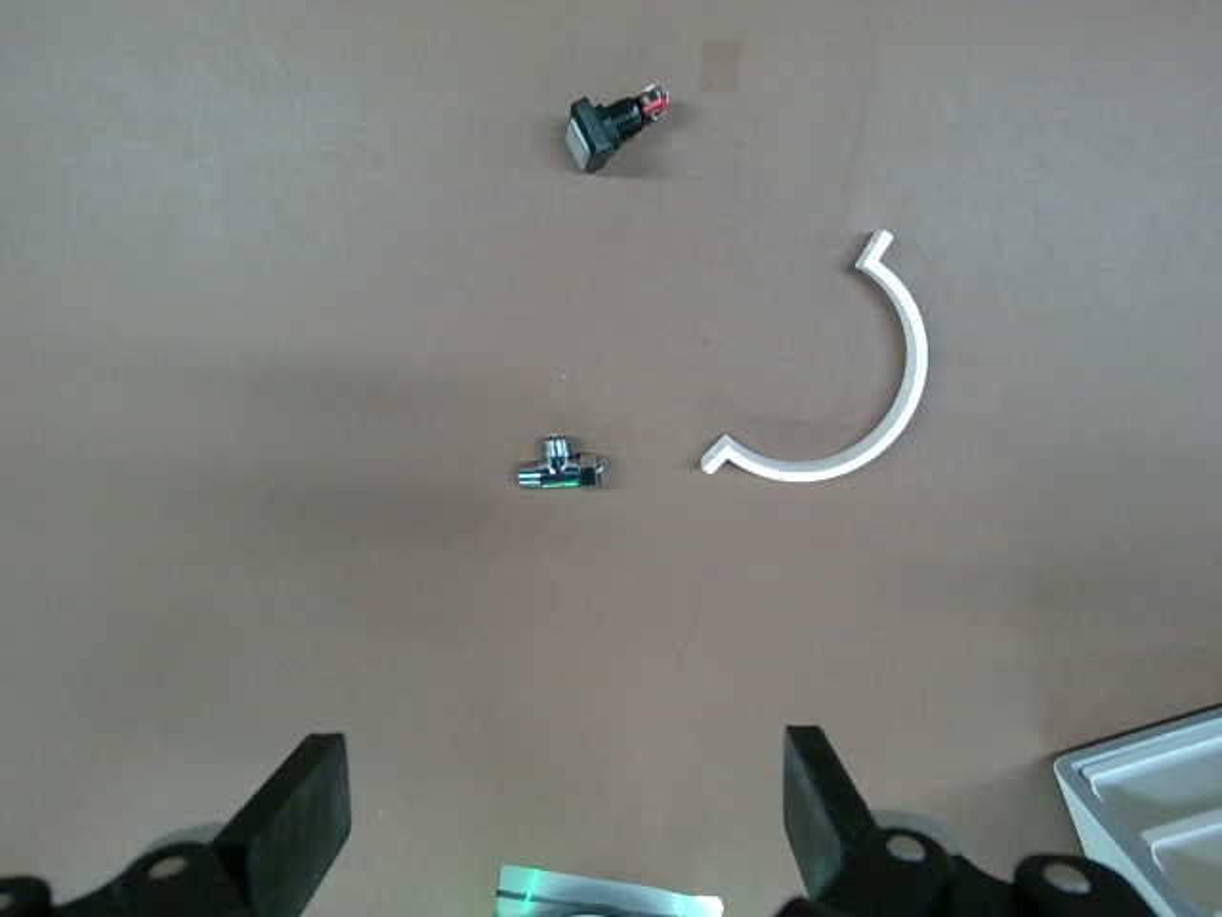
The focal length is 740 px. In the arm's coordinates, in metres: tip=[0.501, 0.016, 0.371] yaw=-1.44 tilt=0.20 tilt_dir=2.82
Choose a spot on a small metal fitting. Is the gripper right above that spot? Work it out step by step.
Small metal fitting: at (562, 469)
Spot straight below the gripper: (646, 415)
Gap right in the image ~ -0.060 m
Gap up in the image ~ -0.034 m
Image right, in the arm's axes = (cos(yaw), sin(yaw)) = (cos(-1.44), sin(-1.44)) = (0.130, -0.991)
Image up, in the arm's axes = (-sin(yaw), cos(yaw)) = (0.991, 0.130)
Move = gap right * image right + gap up * image up = -0.060 * (0.130, -0.991) + (-0.034) * (0.991, 0.130) = (-0.041, 0.055) m
Goal = tip + move = (0.501, 0.016) + (-0.041, 0.055) = (0.460, 0.071) m
Distance to move = sqrt((-0.041)**2 + 0.055**2) = 0.069 m
Lined up (within 0.02 m)? 0.069 >= 0.02, so no
